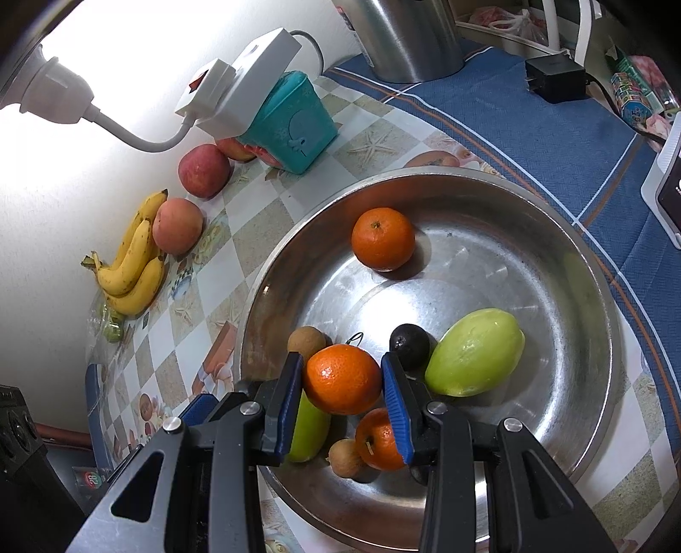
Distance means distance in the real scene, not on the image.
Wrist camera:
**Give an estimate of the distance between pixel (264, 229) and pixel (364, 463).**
about 211 millimetres

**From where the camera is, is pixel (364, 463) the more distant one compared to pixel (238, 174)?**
nope

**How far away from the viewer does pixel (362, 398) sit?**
about 105 millimetres

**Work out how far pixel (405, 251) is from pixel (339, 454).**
about 126 millimetres

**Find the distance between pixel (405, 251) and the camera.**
about 149 millimetres

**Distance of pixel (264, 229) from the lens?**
about 238 millimetres

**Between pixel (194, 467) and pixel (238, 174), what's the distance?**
about 337 millimetres

